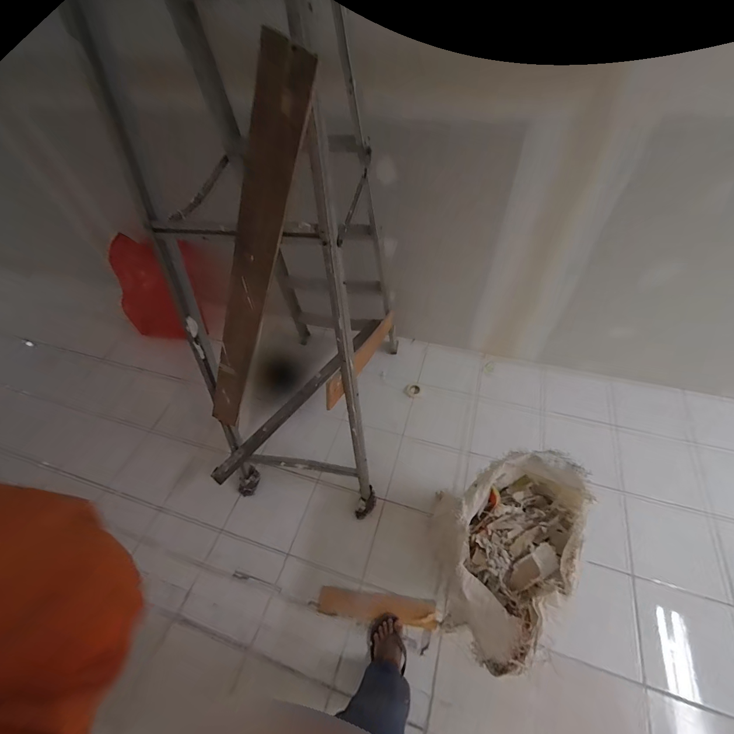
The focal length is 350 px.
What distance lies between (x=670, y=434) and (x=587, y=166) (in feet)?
4.49

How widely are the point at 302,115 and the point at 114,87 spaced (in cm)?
37.3

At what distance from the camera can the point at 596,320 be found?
5.192ft

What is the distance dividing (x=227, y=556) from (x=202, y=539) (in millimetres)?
141

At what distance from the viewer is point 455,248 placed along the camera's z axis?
1692 mm

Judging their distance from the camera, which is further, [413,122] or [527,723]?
[413,122]

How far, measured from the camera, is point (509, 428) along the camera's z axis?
5.404ft

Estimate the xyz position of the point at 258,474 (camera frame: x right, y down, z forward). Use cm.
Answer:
(-48.1, 47.6, 153.4)

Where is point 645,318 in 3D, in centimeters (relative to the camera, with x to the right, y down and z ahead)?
(125.3, -22.0, 155.5)

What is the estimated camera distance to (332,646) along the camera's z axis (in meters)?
1.18

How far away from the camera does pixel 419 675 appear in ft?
3.67

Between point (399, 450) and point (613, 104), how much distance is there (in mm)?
1455

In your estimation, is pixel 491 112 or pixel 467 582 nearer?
pixel 467 582

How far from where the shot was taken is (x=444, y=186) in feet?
5.03

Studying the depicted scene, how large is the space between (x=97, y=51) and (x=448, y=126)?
120.7 centimetres

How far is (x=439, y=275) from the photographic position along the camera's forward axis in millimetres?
1798

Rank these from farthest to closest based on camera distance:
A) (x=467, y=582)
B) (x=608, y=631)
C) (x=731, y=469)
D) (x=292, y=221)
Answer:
(x=731, y=469) > (x=608, y=631) > (x=467, y=582) > (x=292, y=221)

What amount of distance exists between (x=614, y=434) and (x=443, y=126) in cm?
152.0

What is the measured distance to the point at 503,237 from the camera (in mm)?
1472

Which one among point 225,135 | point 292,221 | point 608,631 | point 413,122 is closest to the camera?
point 292,221

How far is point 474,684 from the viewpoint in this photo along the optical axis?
43.69 inches

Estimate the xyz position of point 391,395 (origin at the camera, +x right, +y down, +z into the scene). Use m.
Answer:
(0.124, 0.148, 1.771)

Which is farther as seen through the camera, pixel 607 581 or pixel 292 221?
pixel 607 581
